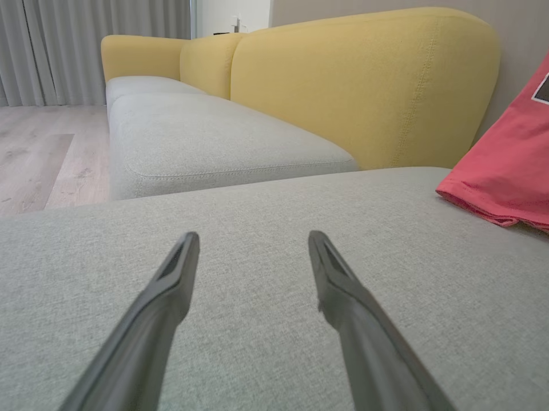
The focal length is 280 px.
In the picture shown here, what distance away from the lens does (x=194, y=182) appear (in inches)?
19.49

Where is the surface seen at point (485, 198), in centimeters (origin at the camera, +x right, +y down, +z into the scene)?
(23.4, -0.8, 32.2)

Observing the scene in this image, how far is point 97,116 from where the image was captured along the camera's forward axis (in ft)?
7.73

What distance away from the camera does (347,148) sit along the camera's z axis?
2.593 feet

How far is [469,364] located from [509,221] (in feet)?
0.75

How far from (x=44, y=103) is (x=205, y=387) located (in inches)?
142.50

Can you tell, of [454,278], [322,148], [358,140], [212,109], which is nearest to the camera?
[454,278]

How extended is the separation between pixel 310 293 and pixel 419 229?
15.5 centimetres

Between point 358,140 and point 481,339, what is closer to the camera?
point 481,339

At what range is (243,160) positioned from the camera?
1.823 ft

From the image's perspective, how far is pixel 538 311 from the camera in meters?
0.20

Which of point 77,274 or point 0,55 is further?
point 0,55

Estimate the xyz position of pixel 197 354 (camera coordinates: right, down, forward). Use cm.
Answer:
(-3.9, 7.6, 13.5)

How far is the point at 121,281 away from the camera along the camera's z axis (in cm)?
17.3

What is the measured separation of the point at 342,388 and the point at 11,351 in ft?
0.54

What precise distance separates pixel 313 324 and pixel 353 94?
72.3 centimetres

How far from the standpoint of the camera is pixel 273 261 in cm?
20.7

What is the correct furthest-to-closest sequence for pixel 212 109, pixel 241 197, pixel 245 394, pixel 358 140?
pixel 212 109 > pixel 358 140 > pixel 241 197 > pixel 245 394

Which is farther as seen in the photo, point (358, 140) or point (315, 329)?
point (358, 140)

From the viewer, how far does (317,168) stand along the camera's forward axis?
629 millimetres

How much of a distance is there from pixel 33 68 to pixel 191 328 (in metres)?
3.57

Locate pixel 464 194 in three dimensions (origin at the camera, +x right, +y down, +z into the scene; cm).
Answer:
(22.1, -1.3, 34.0)

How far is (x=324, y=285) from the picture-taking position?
8.3cm
